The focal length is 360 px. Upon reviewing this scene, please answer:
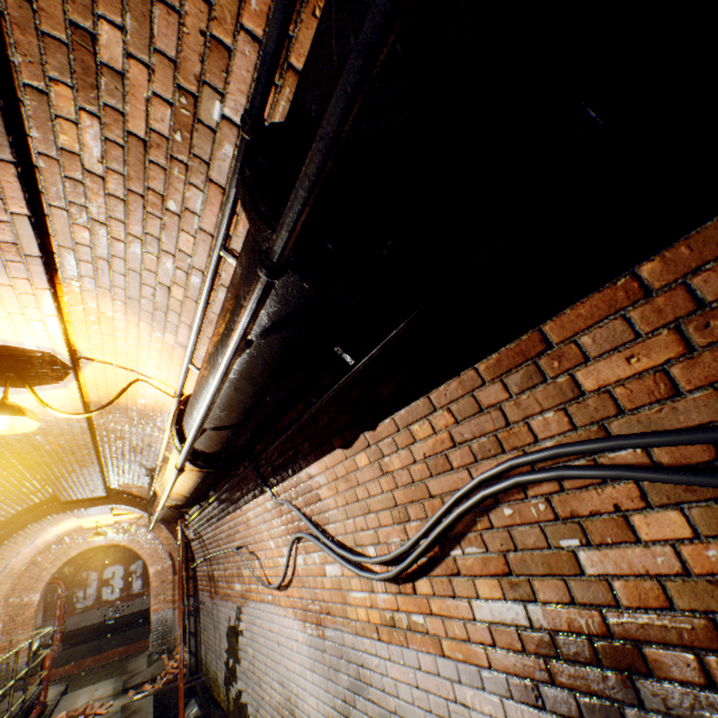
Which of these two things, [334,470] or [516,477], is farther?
[334,470]

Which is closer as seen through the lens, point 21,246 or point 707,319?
point 707,319

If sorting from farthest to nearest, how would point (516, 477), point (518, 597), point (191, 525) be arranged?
1. point (191, 525)
2. point (518, 597)
3. point (516, 477)

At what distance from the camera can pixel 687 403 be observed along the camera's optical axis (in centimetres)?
100

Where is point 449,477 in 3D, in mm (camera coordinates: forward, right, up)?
(1737, 437, -573)

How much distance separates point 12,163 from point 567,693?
3.13m

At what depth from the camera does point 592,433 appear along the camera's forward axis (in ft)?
3.93

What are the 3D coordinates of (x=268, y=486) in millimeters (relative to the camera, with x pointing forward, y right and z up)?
(3531, -888, -1252)

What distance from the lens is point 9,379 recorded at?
2934mm

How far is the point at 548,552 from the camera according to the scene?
1362mm

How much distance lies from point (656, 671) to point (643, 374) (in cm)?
90

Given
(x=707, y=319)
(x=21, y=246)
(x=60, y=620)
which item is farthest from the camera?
(x=60, y=620)

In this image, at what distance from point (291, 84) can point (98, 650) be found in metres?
29.3

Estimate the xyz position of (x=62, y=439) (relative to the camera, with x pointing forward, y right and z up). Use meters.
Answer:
(4.60, -3.80, -1.03)

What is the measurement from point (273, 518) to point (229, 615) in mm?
3206

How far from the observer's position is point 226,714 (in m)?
5.71

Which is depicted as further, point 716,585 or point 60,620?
point 60,620

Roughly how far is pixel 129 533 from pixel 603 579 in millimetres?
15962

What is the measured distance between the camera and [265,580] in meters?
4.21

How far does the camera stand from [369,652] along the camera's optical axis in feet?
7.86

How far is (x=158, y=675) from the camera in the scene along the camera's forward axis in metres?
10.8

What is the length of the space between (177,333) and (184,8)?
6.60 ft

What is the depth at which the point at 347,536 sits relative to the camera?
259 centimetres
